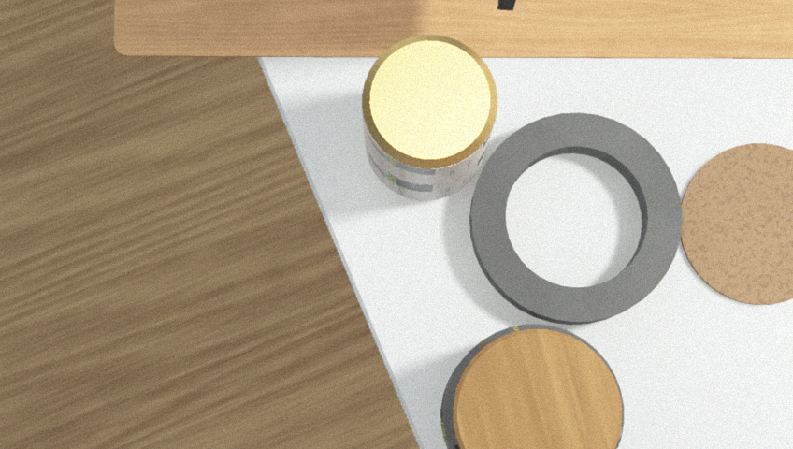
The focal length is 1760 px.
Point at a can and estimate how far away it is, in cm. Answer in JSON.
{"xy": [427, 116], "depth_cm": 84.5}
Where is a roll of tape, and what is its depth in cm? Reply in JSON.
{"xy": [611, 151], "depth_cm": 94.3}
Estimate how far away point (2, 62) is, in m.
1.839
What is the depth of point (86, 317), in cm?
180.6
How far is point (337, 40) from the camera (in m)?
0.972
